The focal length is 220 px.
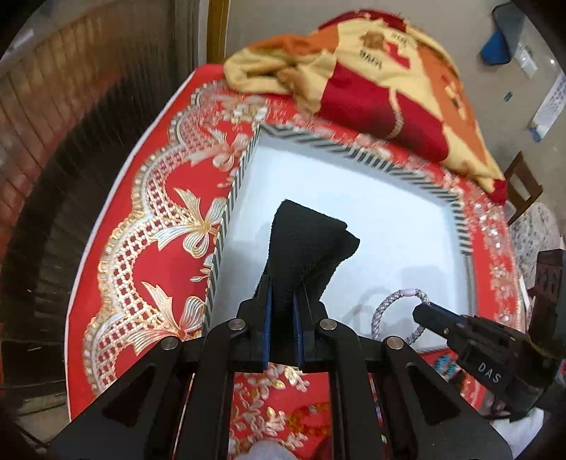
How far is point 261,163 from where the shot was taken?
244 millimetres

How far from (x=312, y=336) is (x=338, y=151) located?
0.763 ft

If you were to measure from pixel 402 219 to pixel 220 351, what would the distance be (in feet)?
0.90

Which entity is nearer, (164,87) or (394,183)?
(394,183)

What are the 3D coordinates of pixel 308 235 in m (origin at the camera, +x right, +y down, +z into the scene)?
(0.017, 0.002, 0.131)

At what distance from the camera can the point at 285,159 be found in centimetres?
25.3

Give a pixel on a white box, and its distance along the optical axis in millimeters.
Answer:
(354, 198), 252 millimeters

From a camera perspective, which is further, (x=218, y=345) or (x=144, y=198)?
(x=144, y=198)

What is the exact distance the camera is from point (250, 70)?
0.29 m

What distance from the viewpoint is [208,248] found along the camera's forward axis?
0.641 ft

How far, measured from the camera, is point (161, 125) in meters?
0.25

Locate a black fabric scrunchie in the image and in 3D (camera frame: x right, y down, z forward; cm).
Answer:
[308, 241], at (1.7, 0.5, 12.9)

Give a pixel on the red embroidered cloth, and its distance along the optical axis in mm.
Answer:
(149,248), 183 mm

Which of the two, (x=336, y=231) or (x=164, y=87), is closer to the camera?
(x=336, y=231)

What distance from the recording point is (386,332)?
0.19 metres

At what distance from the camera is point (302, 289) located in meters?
0.11

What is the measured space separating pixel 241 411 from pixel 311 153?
28.8cm

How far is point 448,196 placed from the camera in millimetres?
270

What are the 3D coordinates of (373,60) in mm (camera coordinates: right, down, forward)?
(180, -332, 296)

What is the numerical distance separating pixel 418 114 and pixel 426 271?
28.7cm
